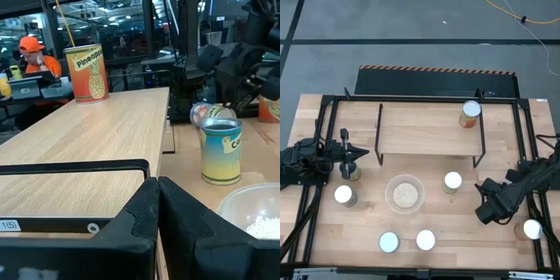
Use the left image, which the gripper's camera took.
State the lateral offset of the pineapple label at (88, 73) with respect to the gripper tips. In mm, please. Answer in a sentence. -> For the fingers to line up with the pineapple label at (88, 73), the hand should shift 90 millimeters to the left.
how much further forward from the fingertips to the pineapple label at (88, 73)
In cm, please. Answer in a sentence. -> The pineapple label at (88, 73) lies ahead of the gripper tips, along the gripper axis, by 36.7 centimeters.
